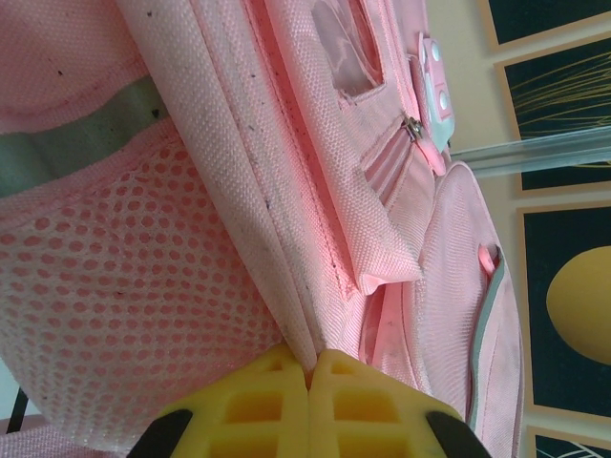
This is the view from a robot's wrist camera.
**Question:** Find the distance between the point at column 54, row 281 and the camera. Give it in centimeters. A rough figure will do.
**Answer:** ~7 centimeters

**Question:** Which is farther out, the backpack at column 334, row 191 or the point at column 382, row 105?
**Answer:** The point at column 382, row 105

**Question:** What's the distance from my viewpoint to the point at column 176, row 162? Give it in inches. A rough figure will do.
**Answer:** ~3 inches

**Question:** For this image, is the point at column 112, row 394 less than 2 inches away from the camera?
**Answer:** No

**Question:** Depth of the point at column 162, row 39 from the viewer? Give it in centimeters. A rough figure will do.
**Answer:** ~6 centimeters

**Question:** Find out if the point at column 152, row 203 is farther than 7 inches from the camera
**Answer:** No

